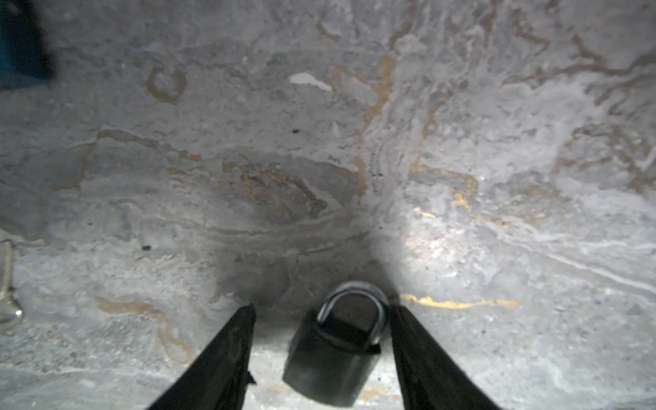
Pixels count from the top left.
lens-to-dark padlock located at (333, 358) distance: 3.4 inches
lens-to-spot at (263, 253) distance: 3.7 inches
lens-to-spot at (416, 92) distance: 3.1 inches
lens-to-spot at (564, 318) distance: 3.6 inches
